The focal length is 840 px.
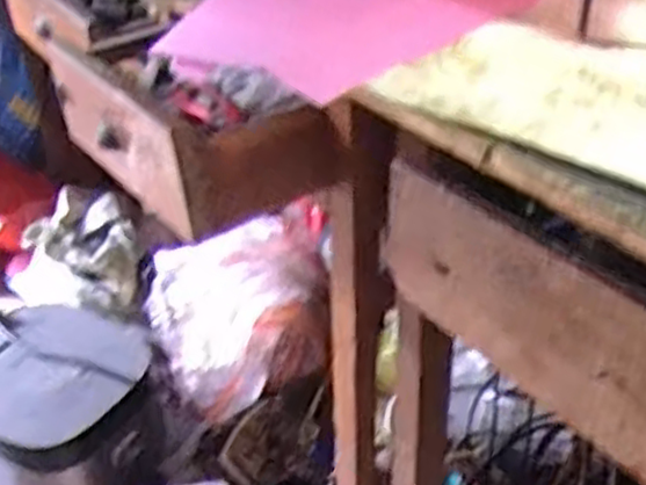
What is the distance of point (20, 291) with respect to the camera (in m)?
1.840

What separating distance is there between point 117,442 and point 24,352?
0.207m

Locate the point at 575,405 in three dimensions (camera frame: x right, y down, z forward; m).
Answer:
(0.175, 0.113, 0.581)

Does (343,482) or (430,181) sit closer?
(430,181)

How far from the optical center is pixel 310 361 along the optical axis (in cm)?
136.5

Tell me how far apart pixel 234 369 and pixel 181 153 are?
578mm

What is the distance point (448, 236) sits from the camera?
644 millimetres

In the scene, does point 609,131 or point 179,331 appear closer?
point 609,131

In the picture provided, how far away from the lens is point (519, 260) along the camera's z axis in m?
0.580

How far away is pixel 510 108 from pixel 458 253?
124 mm

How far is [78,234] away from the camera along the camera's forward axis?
1.488 metres

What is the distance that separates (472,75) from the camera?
618 mm

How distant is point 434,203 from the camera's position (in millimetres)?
647

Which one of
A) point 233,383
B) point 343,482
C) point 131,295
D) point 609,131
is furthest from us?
point 131,295

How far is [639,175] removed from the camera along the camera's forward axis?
487 millimetres

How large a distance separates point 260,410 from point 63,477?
0.306 m

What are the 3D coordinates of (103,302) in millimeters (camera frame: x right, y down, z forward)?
(-369, 100, 1412)

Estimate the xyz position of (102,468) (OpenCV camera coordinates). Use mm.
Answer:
(-316, 324, 1203)

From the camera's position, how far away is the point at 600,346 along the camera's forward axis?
0.550m

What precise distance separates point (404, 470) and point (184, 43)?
512 mm

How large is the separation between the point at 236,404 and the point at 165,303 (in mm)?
191

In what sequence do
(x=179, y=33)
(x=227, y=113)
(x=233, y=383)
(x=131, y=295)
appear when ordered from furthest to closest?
(x=131, y=295) → (x=233, y=383) → (x=227, y=113) → (x=179, y=33)

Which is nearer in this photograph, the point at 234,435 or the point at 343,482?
the point at 343,482
